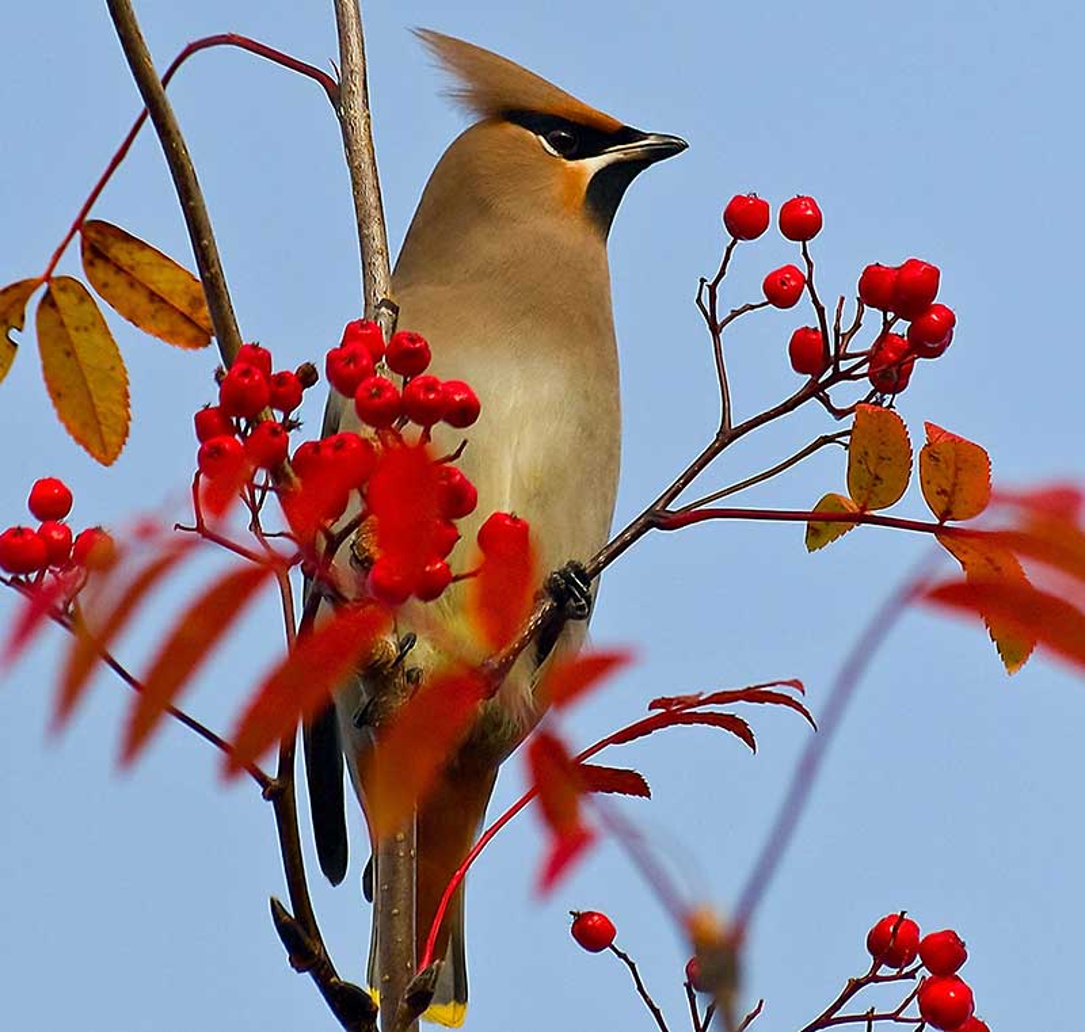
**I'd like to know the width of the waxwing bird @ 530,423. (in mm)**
Around 50mm

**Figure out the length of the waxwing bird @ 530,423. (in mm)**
Around 170mm

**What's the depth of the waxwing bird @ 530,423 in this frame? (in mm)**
Around 518mm

